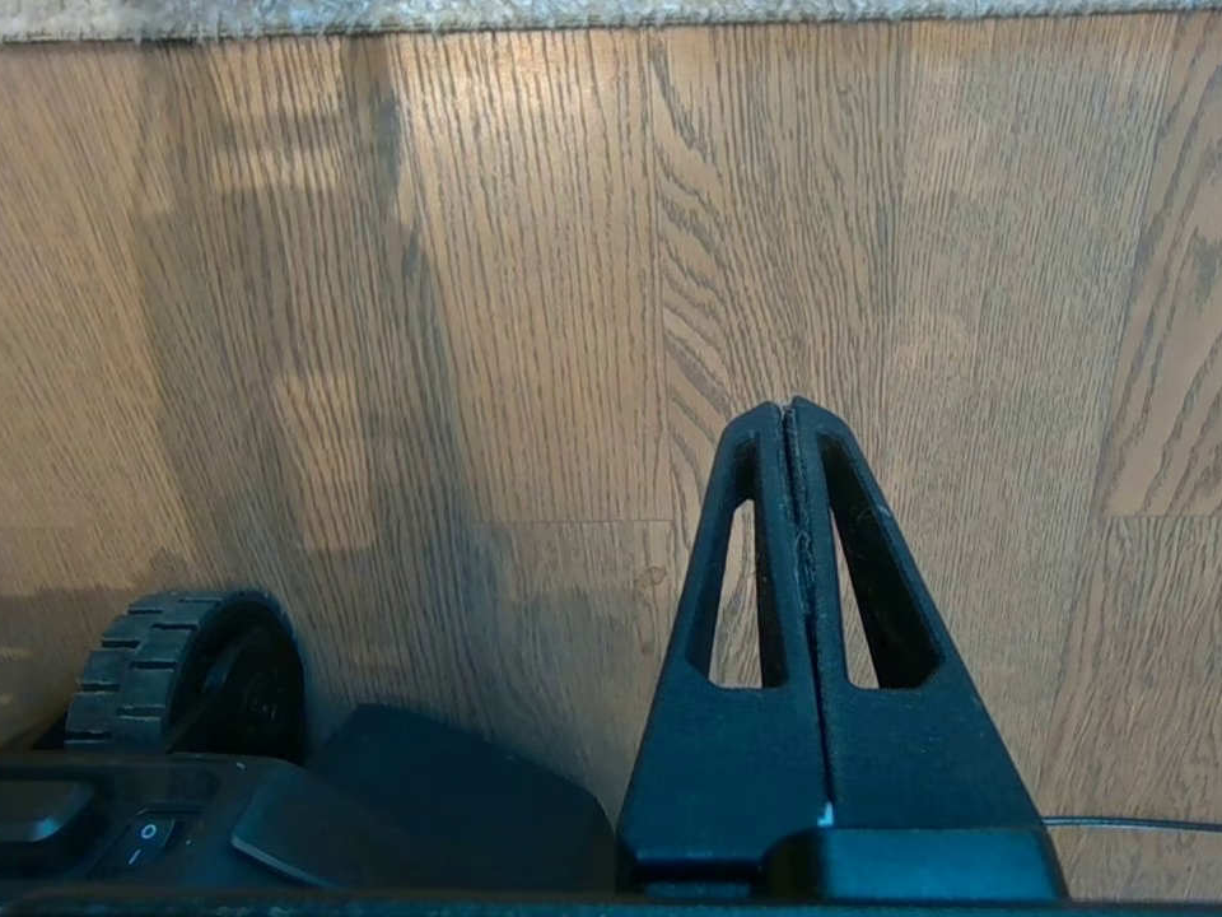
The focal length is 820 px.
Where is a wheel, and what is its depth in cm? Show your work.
Position in the image: (191, 673)
Edge pixels: (84, 668), (301, 676)
Size in pixels = √((301 − 84)² + (676 − 668)²) = 217 px
True size ≈ 12.3 cm
Distance = focal length × true size ÷ size in pixels = 820 × 12.3 ÷ 217 = 46.5 cm
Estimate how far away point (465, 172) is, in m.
0.42
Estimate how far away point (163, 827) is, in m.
0.34
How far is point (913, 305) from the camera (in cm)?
43.5
